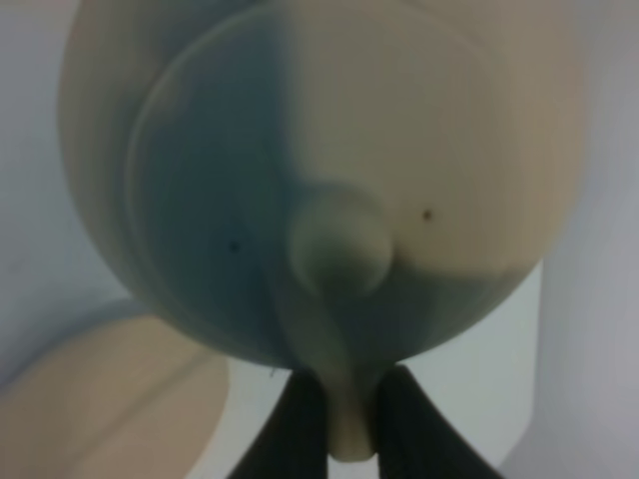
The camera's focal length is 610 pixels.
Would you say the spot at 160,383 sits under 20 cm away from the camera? Nope.
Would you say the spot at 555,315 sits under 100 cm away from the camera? Yep.
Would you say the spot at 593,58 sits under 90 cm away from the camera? Yep.
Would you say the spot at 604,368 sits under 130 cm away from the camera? Yep.
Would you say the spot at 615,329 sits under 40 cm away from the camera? Nope.
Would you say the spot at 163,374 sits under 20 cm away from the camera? Nope.
